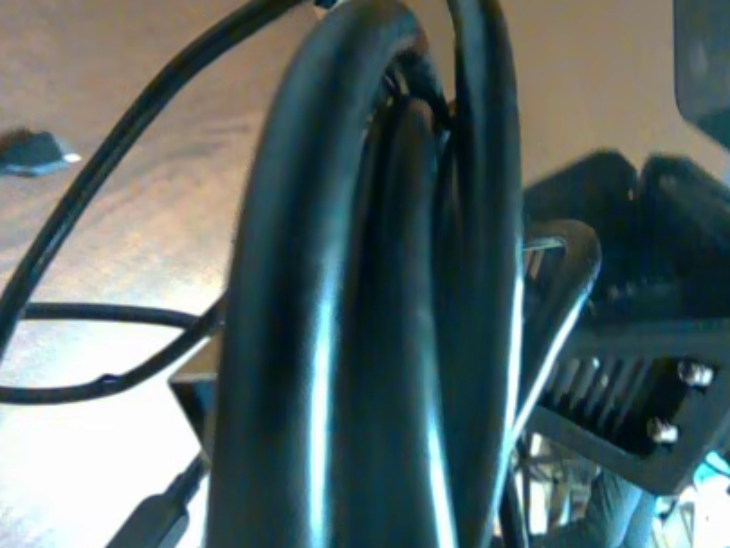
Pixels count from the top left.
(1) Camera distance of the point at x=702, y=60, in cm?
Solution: 15.4 centimetres, roughly.
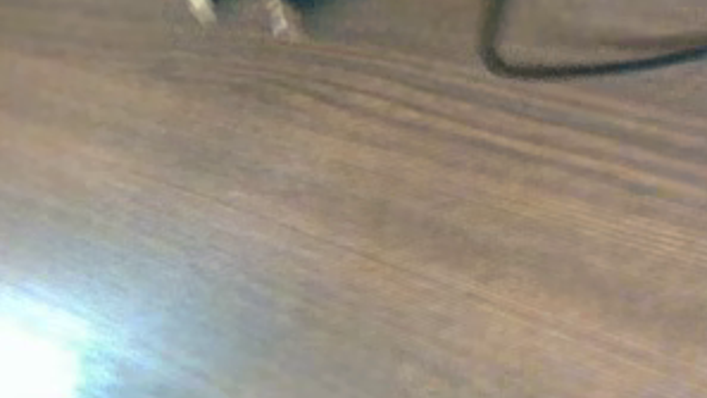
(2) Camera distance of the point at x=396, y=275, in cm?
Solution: 39.4 centimetres, roughly.
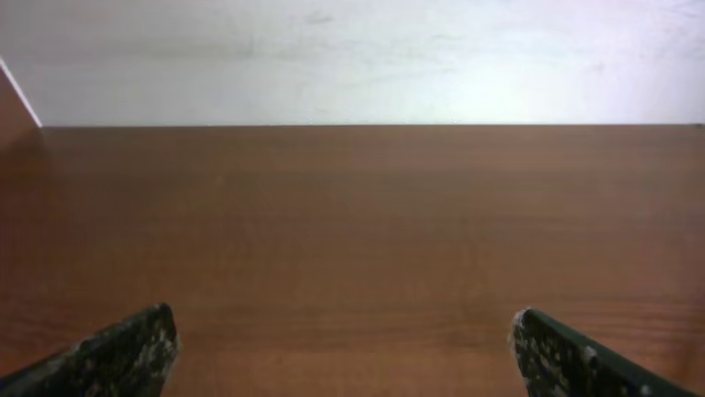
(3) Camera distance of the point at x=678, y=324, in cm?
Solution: 30.9 centimetres, roughly.
